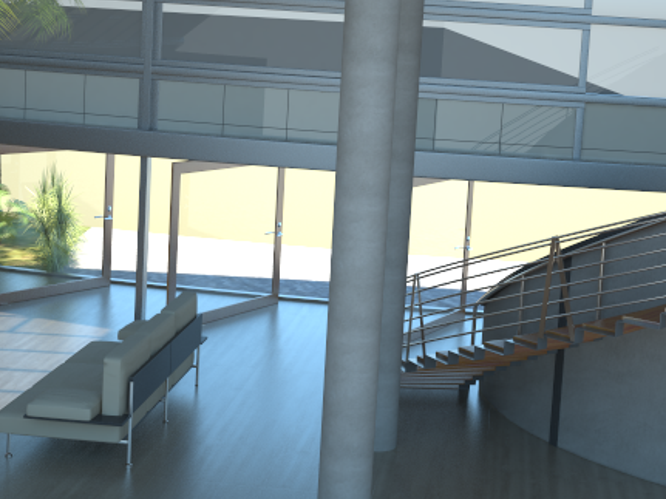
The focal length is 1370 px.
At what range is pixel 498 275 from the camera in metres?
20.2

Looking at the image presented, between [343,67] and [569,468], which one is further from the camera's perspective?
[569,468]

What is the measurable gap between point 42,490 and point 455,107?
6862 mm

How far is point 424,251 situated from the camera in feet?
52.8

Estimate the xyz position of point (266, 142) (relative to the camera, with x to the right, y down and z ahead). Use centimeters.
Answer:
(-75, -121, 1551)

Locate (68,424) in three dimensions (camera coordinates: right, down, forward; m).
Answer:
(-2.14, 1.41, 11.32)

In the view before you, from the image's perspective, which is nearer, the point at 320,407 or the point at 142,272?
the point at 320,407

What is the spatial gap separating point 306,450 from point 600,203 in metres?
18.5

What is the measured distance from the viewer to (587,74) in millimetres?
15279

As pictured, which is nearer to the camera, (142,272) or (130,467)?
(130,467)

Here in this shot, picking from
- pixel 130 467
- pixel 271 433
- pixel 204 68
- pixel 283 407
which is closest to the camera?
pixel 130 467

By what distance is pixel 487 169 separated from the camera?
15.2 metres

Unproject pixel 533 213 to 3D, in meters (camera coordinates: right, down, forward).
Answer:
(4.00, -0.71, 27.10)

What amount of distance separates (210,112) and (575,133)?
13.8ft

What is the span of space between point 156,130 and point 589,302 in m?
6.09

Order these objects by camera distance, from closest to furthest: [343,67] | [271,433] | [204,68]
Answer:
[343,67], [271,433], [204,68]

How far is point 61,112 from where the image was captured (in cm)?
1631

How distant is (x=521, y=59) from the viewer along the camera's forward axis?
50.2 ft

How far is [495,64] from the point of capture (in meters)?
15.3

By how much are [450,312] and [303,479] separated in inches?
241

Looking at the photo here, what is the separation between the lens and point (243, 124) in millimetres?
15823

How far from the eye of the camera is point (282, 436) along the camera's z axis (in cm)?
1233

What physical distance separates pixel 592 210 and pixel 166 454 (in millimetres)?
17857
